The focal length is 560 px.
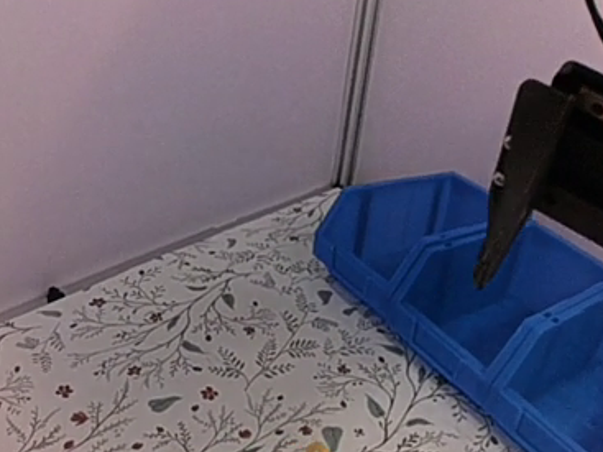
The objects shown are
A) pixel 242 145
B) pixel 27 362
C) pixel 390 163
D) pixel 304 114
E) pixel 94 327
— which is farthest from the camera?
pixel 390 163

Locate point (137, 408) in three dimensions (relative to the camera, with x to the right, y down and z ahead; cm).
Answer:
(-15.4, 16.7, 48.6)

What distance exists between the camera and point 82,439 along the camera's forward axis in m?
0.443

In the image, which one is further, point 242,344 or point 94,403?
point 242,344

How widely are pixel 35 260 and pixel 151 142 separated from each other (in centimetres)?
20.5

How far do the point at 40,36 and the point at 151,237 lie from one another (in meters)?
0.319

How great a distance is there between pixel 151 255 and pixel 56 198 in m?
0.172

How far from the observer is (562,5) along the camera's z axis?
68.9 cm

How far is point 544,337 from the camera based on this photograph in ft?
1.573

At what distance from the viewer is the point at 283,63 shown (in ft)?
2.655

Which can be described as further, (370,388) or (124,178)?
(124,178)

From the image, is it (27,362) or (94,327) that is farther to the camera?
(94,327)

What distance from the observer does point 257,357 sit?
570 mm

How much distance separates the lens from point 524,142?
0.189 meters

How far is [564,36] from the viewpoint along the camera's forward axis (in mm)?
701

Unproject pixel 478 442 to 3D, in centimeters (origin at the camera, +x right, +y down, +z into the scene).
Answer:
(16.9, 20.6, 48.7)

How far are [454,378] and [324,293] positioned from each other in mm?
212

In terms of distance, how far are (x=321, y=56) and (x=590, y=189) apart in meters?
0.705

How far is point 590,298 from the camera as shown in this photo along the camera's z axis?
530 mm

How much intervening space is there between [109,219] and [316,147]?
15.79 inches

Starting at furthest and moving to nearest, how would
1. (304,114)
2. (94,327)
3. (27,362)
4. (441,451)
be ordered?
(304,114) > (94,327) > (27,362) > (441,451)

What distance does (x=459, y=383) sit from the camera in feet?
1.716

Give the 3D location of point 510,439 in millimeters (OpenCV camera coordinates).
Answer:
(204, 208, 493)
